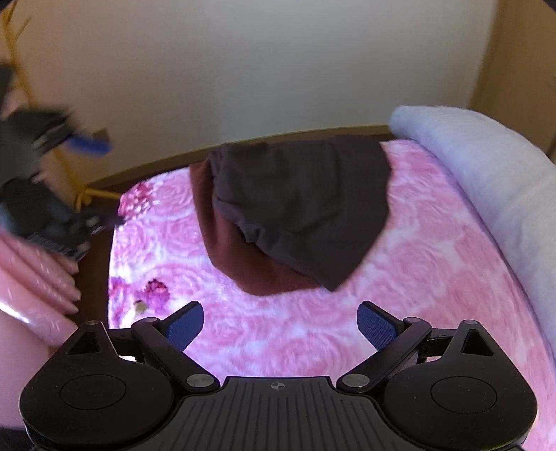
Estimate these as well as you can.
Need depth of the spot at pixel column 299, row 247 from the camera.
16.4 inches.
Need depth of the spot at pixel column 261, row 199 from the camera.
17.3 inches.
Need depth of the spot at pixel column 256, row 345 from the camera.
13.9 inches.
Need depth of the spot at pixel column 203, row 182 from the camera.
18.8 inches.
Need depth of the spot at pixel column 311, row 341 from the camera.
14.1 inches.
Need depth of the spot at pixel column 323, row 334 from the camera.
14.4 inches.
